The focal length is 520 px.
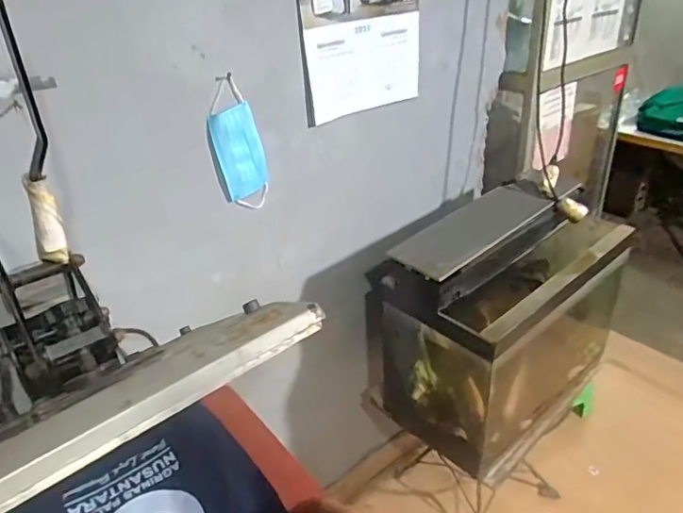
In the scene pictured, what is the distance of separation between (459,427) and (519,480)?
2.342ft

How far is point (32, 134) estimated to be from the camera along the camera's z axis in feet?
2.595

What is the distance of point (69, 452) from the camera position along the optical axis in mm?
384

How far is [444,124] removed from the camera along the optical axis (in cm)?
141.8

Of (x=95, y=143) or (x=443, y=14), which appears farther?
(x=443, y=14)

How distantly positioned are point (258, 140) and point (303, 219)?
0.253 m

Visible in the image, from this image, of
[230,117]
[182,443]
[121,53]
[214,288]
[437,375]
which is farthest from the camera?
[437,375]

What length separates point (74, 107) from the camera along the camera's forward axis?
2.726 feet

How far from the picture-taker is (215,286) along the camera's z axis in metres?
1.081

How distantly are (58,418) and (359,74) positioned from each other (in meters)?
0.932

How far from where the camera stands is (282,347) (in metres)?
0.481

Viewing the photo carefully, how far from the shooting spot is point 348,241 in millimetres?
1296

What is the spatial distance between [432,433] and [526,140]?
878mm

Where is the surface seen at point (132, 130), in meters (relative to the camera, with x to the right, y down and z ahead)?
(-0.355, -0.214, 0.889)

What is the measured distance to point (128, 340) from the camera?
0.907 metres

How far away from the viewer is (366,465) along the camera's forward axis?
1.823 m

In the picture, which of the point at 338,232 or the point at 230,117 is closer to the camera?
the point at 230,117

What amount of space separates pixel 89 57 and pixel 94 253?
0.318 m

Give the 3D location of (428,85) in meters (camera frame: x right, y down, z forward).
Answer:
(0.224, -0.440, 1.343)

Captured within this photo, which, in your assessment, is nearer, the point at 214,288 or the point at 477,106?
the point at 214,288

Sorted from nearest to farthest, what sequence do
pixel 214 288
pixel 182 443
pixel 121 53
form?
pixel 182 443 < pixel 121 53 < pixel 214 288

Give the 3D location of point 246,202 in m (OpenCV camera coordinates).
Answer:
(-0.190, -0.109, 1.050)

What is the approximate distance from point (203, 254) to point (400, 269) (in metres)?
0.420
